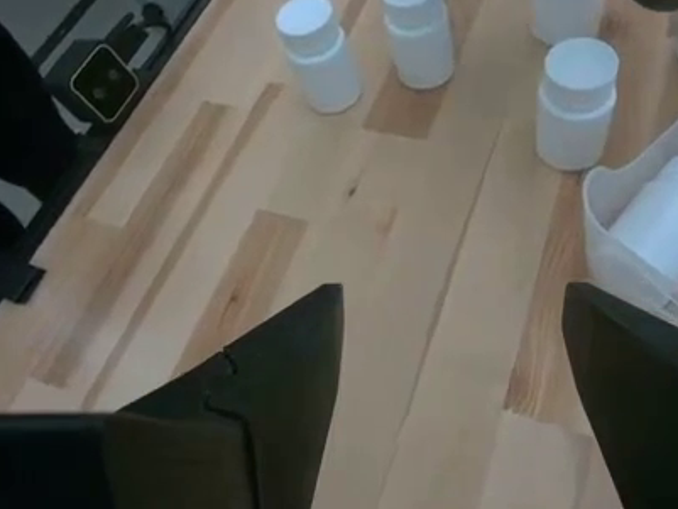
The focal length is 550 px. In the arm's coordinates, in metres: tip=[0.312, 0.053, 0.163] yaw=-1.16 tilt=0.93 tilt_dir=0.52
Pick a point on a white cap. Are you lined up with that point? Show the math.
White cap: at (308, 27)
Going straight down, the gripper lands at: (482, 447)
Error right in the image ≈ -0.083 m
Error up in the image ≈ 0.220 m
Image right, in the arm's axes = (cos(yaw), sin(yaw)) = (cos(-1.16), sin(-1.16)) = (0.399, -0.917)
Image up, in the arm's axes = (-sin(yaw), cos(yaw)) = (0.917, 0.399)
Move = error right · image right + error up · image up = -0.083 · (0.399, -0.917) + 0.220 · (0.917, 0.399) = (0.169, 0.164) m
Goal = tip + move = (0.312, 0.053) + (0.169, 0.164) = (0.481, 0.217) m
Length of the move = √(0.169² + 0.164²) = 0.235 m
Lined up (within 0.02 m)? 0.235 ≥ 0.02, so no
